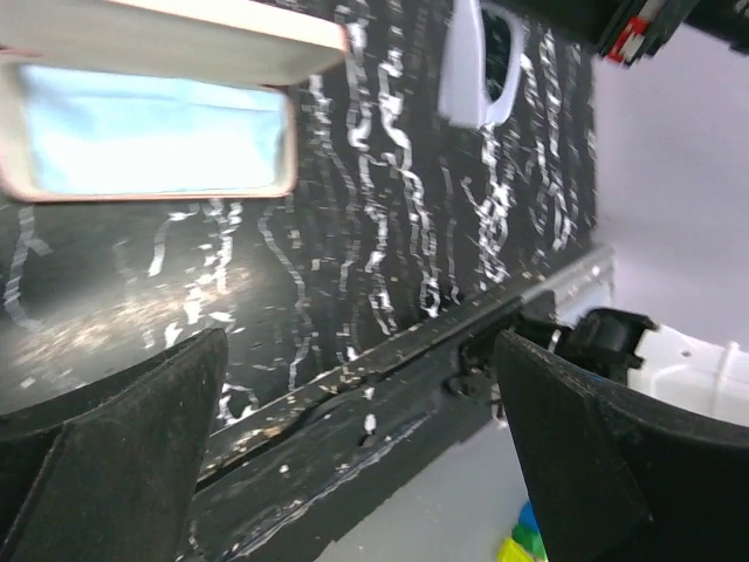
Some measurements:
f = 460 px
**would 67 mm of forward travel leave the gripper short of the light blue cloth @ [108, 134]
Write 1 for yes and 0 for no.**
1

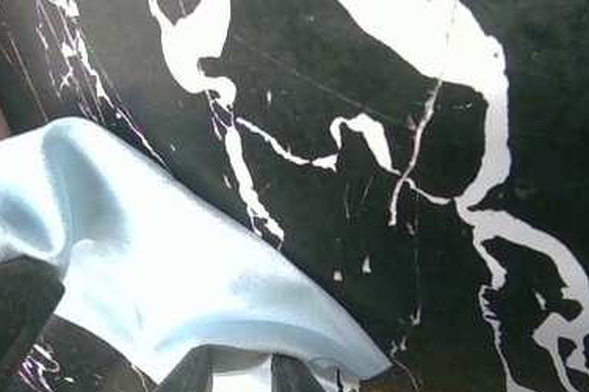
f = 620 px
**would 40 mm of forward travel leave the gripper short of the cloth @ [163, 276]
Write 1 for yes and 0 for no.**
0

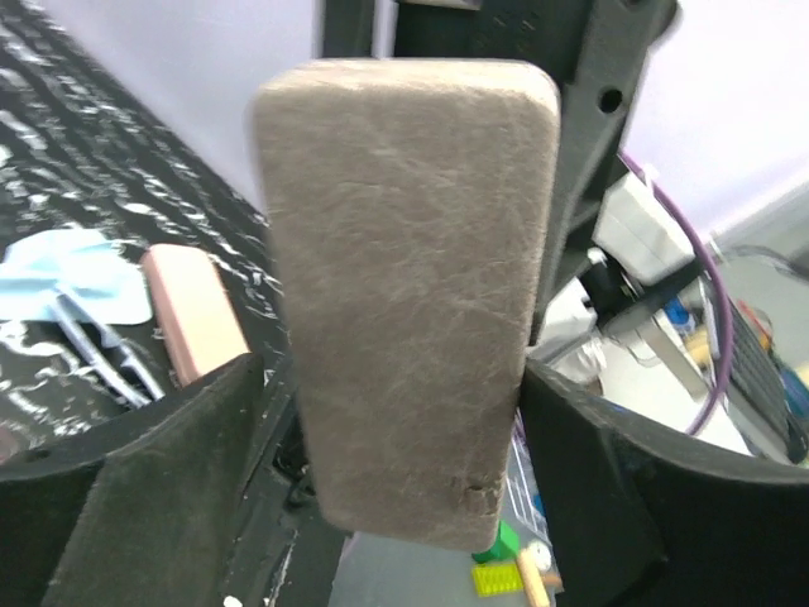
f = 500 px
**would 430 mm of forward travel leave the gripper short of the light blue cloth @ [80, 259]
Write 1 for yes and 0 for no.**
0

